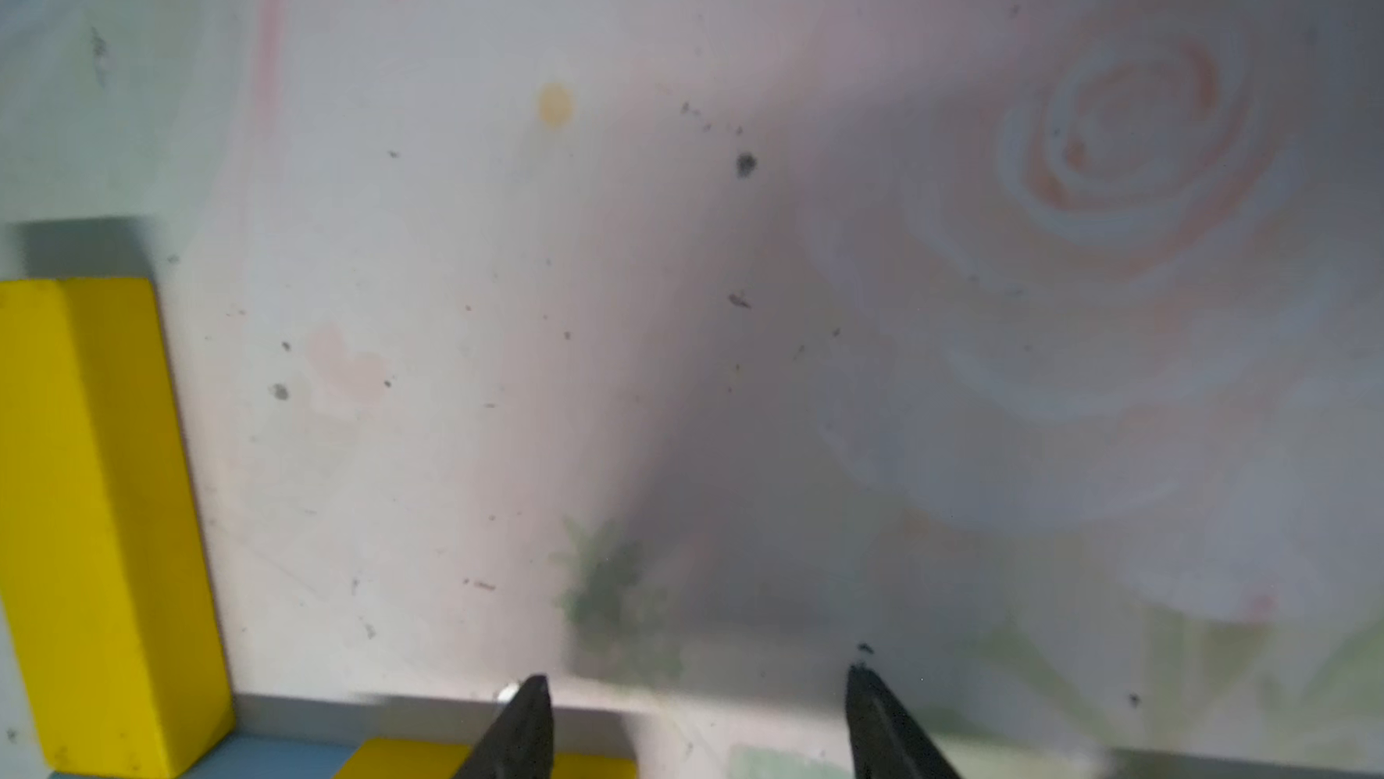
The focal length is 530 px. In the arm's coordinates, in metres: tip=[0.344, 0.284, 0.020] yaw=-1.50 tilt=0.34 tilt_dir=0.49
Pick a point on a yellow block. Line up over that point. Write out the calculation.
Yellow block: at (114, 703)
Going straight down, the gripper lands at: (690, 666)
Gap right in the image: about -0.109 m
Gap up in the image: about -0.007 m
Image right, in the arm's axes = (cos(yaw), sin(yaw)) = (cos(-1.50), sin(-1.50)) = (0.071, -0.997)
Image up, in the arm's axes = (-sin(yaw), cos(yaw)) = (0.997, 0.071)
Move = gap right * image right + gap up * image up = -0.109 * (0.071, -0.997) + (-0.007) * (0.997, 0.071) = (-0.015, 0.108) m
New position = tip + move = (0.344, 0.284) + (-0.015, 0.108) = (0.329, 0.392) m
Distance to move = sqrt((-0.015)^2 + 0.108^2) = 0.109 m
Lined up already (within 0.02 m)? 0.109 >= 0.02, so no
